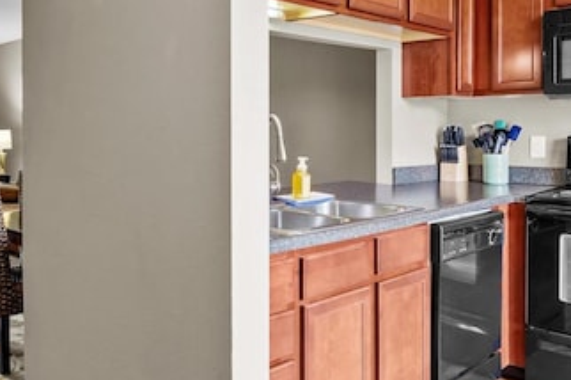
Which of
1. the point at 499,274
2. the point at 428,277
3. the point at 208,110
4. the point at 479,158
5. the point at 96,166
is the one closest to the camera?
the point at 208,110

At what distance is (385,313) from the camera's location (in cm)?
236

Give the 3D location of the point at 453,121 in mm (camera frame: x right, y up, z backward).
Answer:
(997, 423, -3955)

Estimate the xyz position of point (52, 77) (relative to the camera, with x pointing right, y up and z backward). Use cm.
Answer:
(-75, 36, -190)

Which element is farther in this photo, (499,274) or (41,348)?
(499,274)

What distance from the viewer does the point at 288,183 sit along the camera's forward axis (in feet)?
11.4

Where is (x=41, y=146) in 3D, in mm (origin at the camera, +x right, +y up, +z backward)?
(-803, 142, -1968)

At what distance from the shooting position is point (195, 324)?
1.55m

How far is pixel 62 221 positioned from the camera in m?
1.90

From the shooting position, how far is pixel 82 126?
70.9 inches

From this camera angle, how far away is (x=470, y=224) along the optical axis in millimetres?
2801

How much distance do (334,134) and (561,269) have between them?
4.45 ft

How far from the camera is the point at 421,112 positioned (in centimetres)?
374

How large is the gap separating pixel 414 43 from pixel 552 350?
166 centimetres

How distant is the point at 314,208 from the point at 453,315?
0.70 metres

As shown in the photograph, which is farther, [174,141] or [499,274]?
[499,274]

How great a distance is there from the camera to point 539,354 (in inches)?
123

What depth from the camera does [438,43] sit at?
11.3 feet

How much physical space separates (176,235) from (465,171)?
8.53 ft

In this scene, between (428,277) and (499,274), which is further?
(499,274)

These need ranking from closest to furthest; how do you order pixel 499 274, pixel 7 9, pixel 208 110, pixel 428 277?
pixel 208 110 → pixel 428 277 → pixel 499 274 → pixel 7 9

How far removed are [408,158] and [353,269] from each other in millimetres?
1582

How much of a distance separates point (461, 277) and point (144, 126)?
1676 mm
